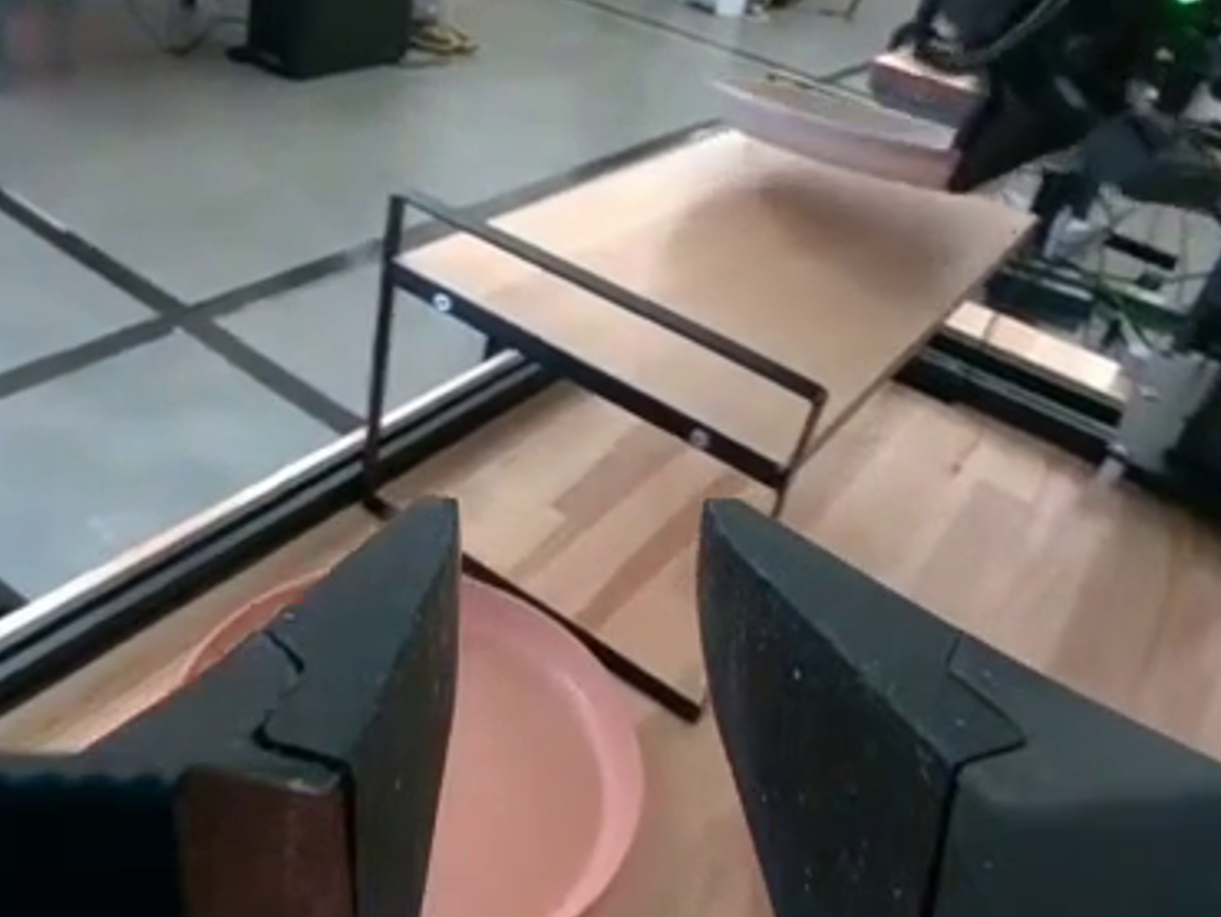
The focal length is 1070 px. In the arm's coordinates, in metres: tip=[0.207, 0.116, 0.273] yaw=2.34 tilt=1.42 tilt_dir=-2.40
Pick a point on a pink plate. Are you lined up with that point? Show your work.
Pink plate: pixel (542, 763)
Going straight down, the gripper lands: below the picture
Gap right in the picture ≈ 0.052 m
Gap up in the picture ≈ 0.219 m
Picture right, in the arm's axes = (cos(yaw), sin(yaw)) = (cos(2.34), sin(2.34)) = (-0.696, 0.718)
Picture up, in the arm's axes = (-sin(yaw), cos(yaw)) = (-0.718, -0.696)
Move = gap right · picture right + gap up · picture up = 0.052 · (-0.696, 0.718) + 0.219 · (-0.718, -0.696) = (-0.193, -0.115) m
New position = tip + move = (0.207, 0.116) + (-0.193, -0.115) = (0.014, 0.001) m
Distance to move = √((-0.193)² + (-0.115)²) = 0.225 m
Lined up (within 0.02 m)? 0.225 ≥ 0.02, so no
